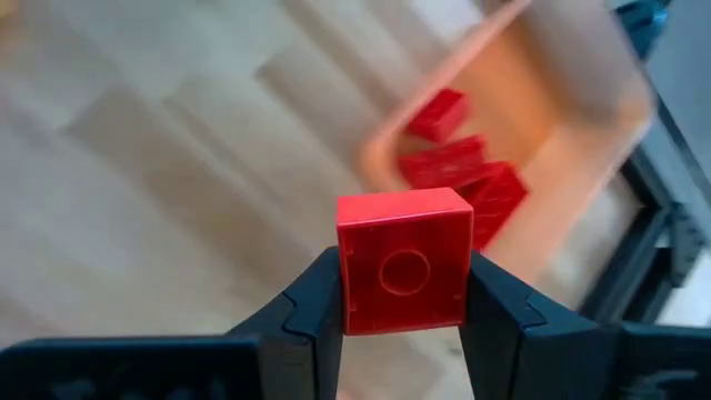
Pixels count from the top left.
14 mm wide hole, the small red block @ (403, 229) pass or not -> No.
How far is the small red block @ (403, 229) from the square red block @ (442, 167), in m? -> 0.163 m.
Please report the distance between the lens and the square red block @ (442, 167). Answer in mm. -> 240 mm.
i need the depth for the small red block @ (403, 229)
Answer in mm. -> 86 mm.
